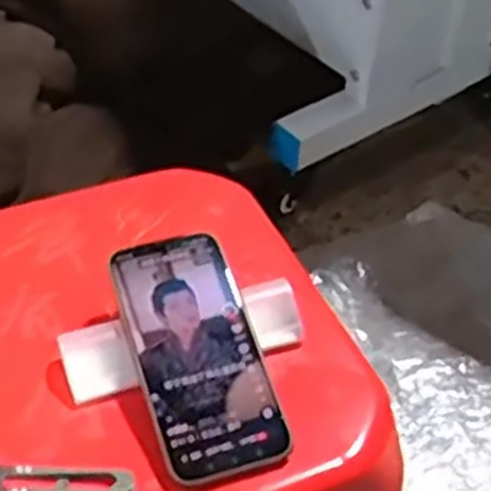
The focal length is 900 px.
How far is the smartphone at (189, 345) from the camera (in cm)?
54.5
